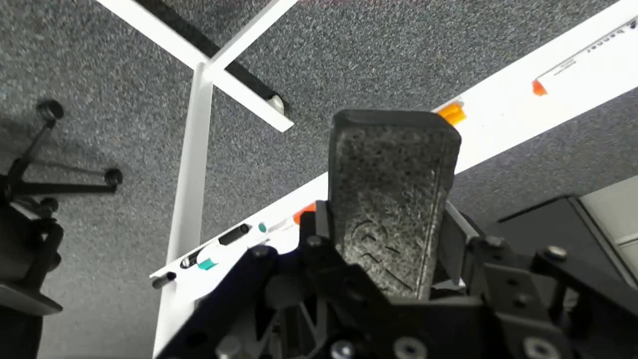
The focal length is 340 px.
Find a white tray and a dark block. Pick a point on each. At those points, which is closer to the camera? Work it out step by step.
White tray: pixel (503, 117), depth: about 35.1 cm
Dark block: pixel (394, 170), depth: about 13.9 cm
Comparison: 13.9 < 35.1
Closer to the camera: dark block
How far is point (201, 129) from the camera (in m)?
0.830
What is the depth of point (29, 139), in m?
1.263
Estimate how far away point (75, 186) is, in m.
1.342
